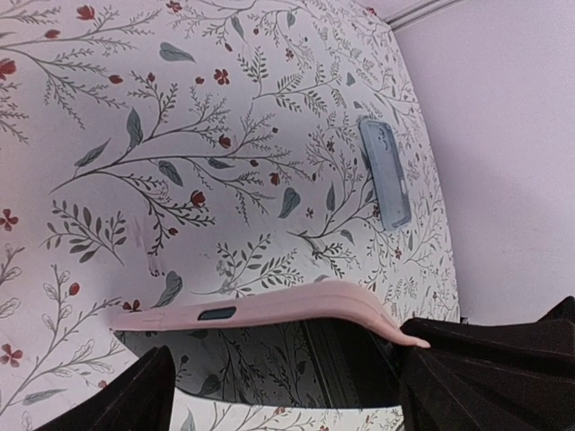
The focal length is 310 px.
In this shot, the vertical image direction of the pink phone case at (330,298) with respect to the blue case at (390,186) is down.
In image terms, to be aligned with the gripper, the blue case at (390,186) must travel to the left.
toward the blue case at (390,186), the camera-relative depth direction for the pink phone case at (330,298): farther
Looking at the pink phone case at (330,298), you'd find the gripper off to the left in this shot.
